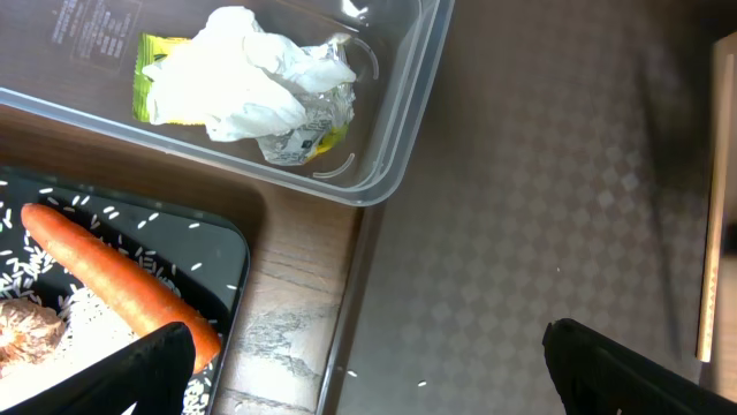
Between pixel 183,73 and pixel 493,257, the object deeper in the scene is pixel 493,257.
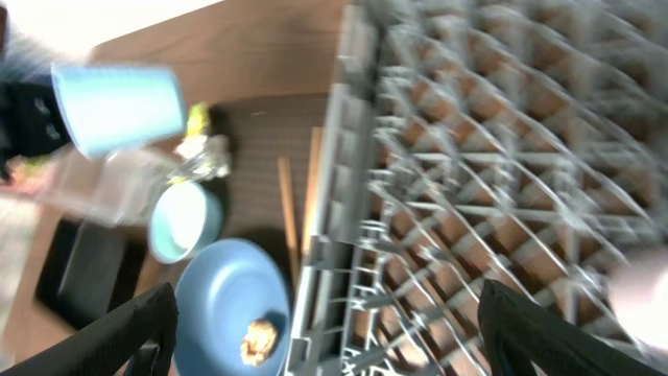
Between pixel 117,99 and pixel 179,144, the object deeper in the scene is pixel 179,144.
